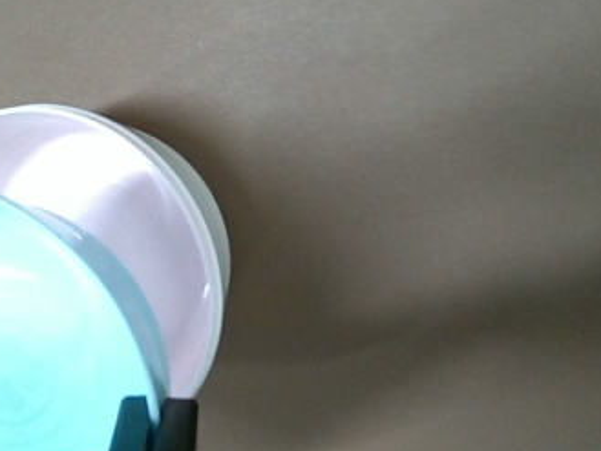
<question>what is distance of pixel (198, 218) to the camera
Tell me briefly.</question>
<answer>Close to 9.5 inches.</answer>
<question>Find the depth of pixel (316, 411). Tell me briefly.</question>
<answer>10.8 inches, roughly.</answer>
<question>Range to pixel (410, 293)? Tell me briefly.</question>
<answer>10.1 inches, roughly.</answer>
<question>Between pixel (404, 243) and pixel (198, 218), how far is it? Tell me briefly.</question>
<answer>Best guess: 2.8 inches.</answer>
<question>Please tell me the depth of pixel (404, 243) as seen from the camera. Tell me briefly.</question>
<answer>About 10.0 inches from the camera.</answer>
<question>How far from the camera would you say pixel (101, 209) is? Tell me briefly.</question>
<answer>About 10.0 inches.</answer>
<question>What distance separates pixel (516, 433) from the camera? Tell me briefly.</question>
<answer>I'd say 10.2 inches.</answer>
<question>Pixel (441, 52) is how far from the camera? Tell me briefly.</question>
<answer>Its depth is about 9.3 inches.</answer>
